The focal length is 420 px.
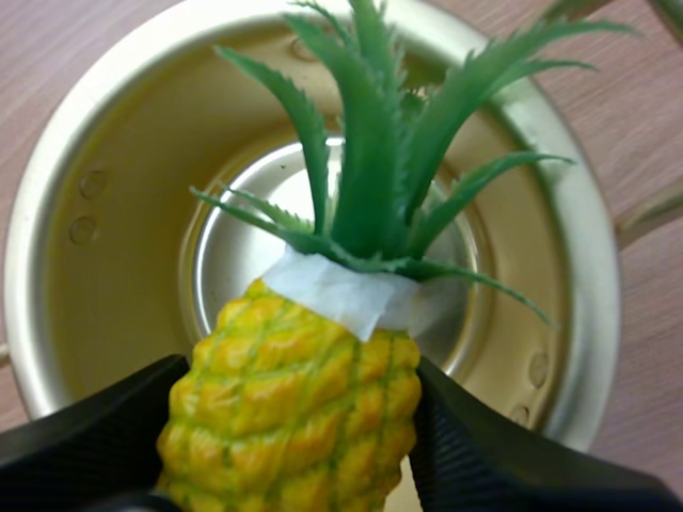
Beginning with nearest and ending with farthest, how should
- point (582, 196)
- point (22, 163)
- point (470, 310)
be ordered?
point (582, 196)
point (470, 310)
point (22, 163)

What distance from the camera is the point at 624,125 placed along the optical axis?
15.4 centimetres

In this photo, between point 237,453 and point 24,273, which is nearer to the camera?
point 237,453

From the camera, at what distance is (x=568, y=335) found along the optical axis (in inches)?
3.76

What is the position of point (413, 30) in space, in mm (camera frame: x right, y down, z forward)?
(16, -54, 97)

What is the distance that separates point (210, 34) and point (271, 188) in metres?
0.072

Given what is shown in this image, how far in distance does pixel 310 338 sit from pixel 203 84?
0.093 meters

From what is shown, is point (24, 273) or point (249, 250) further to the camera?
point (249, 250)

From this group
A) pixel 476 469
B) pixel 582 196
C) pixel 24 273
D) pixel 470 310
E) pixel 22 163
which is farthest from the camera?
pixel 22 163

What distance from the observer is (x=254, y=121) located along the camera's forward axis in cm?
15.5

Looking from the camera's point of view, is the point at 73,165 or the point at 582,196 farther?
the point at 73,165

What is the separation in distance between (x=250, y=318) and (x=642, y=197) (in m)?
0.152

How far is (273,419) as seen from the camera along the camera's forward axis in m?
0.074

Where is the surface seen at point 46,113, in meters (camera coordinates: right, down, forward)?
(-0.148, -0.073, 0.204)

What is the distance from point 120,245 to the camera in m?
0.150

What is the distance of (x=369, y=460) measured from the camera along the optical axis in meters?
0.082

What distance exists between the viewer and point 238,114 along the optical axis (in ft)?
0.486

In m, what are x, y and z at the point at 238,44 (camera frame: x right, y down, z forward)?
(-0.029, -0.059, 0.112)

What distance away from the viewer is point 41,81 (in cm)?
20.5

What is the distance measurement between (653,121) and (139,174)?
0.188 m

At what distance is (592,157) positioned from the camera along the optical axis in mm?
157

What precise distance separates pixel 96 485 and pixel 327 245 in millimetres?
64

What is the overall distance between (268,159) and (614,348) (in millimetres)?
138
